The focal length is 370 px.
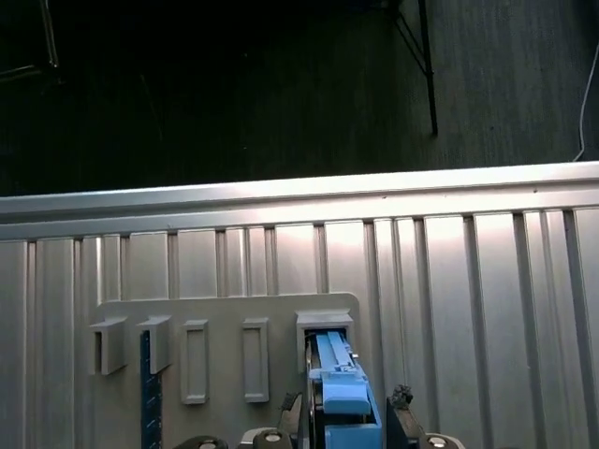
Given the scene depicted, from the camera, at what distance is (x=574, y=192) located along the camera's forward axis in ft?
0.959

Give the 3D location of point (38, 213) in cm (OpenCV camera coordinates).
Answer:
(-20.5, -1.2, 28.9)

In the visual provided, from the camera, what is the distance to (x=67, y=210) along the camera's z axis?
11.36 inches

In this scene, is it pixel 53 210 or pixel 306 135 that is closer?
pixel 53 210

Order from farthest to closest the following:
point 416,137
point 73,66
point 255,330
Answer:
point 73,66
point 416,137
point 255,330

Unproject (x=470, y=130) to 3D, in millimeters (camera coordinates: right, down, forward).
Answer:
(477, -274, 1026)

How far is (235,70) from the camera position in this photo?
1.068 meters

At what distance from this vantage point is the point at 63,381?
0.285 metres

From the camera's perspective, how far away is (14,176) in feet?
3.565

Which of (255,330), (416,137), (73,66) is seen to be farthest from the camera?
(73,66)

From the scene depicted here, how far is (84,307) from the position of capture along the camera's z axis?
0.941ft

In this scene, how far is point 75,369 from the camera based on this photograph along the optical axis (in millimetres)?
285

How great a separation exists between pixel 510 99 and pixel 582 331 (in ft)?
3.093

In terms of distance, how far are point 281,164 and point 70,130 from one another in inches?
25.14

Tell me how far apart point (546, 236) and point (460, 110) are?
85.5 centimetres

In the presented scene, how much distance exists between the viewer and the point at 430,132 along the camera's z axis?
3.382ft

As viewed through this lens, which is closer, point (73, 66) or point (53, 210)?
point (53, 210)

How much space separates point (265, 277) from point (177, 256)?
7.1 cm

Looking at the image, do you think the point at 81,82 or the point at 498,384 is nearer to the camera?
the point at 498,384

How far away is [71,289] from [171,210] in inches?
3.93

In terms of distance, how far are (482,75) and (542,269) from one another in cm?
94.6

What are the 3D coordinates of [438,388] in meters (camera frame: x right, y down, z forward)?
(0.108, 0.124, 0.284)

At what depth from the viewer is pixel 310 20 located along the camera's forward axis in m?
1.071
